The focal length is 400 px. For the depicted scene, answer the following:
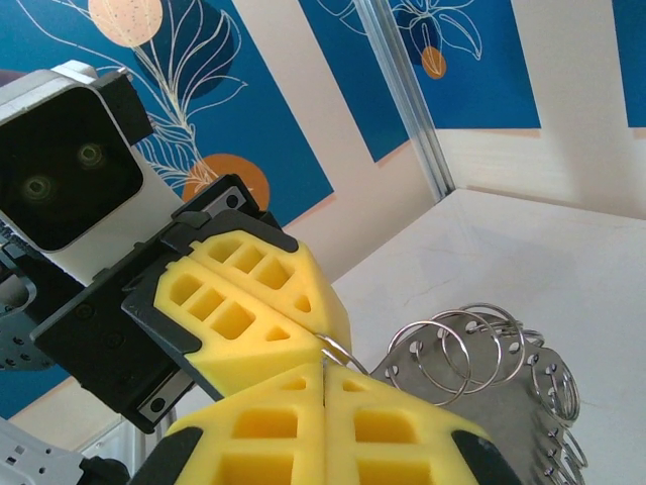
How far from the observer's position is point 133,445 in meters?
0.647

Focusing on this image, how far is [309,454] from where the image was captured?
58 millimetres

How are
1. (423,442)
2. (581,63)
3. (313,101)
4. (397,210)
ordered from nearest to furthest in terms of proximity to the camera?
(423,442), (581,63), (313,101), (397,210)

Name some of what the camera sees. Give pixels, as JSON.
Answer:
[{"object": "keyring", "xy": [466, 349]}]

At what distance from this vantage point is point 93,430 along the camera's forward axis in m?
0.720

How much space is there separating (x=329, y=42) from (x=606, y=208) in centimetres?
53.9

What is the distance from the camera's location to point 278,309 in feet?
0.376

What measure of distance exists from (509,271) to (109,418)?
0.740m

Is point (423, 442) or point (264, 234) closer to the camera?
point (423, 442)

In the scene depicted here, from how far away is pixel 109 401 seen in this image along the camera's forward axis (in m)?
0.144

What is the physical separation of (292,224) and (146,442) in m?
0.449

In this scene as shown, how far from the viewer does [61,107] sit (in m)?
0.112

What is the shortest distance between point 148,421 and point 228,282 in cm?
8.2

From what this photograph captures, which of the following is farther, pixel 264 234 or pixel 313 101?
pixel 313 101

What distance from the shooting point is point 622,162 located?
530mm

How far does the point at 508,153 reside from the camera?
696mm

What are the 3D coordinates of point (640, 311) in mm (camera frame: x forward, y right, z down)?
(433, 352, 76)

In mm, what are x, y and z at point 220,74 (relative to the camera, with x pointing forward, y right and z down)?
(665, -169, -283)
